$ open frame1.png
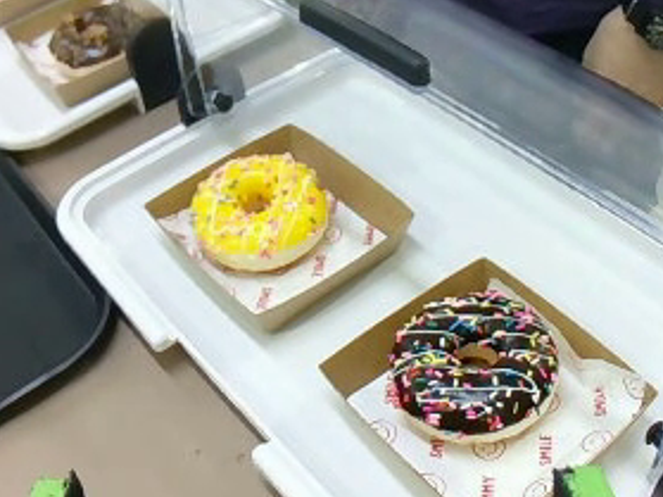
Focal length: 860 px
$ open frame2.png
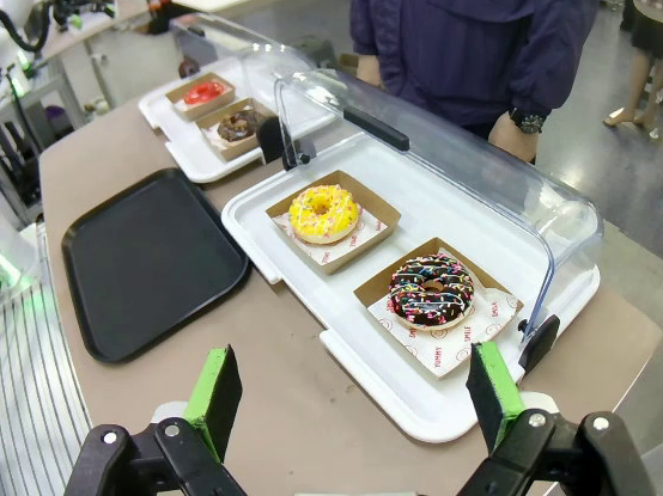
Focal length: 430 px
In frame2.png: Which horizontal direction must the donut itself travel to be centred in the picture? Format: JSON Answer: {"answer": "left"}
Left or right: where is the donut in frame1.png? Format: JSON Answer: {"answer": "right"}
